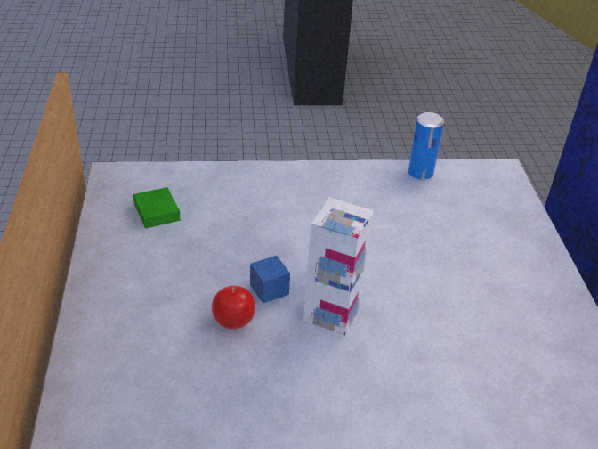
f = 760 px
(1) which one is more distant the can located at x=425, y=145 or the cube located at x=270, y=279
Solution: The can
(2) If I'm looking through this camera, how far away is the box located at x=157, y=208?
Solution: Around 1.41 meters
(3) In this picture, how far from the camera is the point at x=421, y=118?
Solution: Around 1.49 meters
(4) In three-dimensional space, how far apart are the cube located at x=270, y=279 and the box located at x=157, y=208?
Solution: Around 0.30 meters
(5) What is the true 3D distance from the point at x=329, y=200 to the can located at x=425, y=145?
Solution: Around 0.42 meters
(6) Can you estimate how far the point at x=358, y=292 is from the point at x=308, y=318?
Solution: Around 0.09 meters
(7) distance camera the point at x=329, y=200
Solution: Around 1.15 meters
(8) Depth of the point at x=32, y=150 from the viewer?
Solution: Around 1.23 meters
